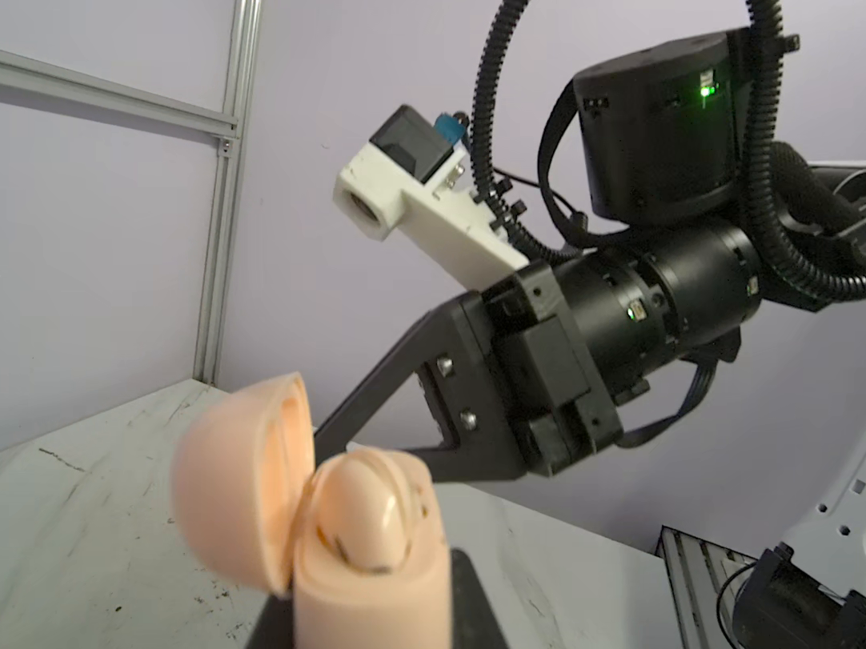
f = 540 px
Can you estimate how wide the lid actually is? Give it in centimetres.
1.9 centimeters
